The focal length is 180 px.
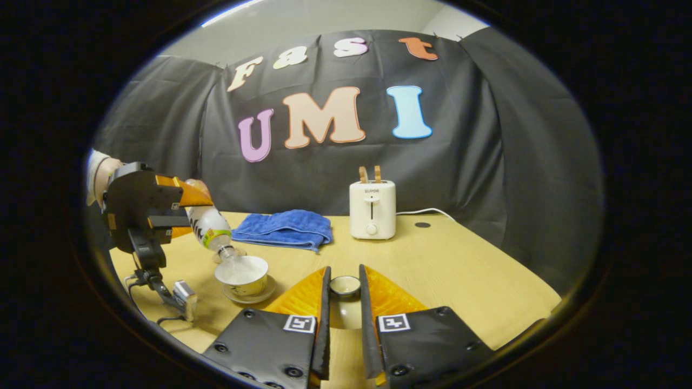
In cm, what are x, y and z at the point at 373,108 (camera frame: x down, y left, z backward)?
(-46.7, -12.0, -69.1)

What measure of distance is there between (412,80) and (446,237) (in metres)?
0.787

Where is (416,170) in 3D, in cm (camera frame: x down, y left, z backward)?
(-12.9, -28.1, -66.2)

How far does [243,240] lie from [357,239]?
355 millimetres

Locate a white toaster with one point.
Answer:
(371, 209)

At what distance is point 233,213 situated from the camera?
83.8 cm

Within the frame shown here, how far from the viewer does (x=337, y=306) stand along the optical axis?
0.343 ft

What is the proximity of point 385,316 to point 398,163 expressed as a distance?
70.7 centimetres

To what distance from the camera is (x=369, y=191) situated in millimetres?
454

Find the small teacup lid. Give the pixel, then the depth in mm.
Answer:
[344, 284], 122 mm

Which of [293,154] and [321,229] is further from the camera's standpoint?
[293,154]

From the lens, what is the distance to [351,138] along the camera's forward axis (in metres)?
0.745

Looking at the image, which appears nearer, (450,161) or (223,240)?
(223,240)

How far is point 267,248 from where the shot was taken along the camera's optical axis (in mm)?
429

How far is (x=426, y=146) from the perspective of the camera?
24.87 inches

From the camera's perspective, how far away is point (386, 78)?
0.638 metres

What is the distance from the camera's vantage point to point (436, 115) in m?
0.589

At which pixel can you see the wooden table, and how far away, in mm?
[459,270], 272 mm

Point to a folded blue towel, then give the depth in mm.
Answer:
(283, 229), 483 mm

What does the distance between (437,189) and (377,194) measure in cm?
35.1

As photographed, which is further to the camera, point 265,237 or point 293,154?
point 293,154
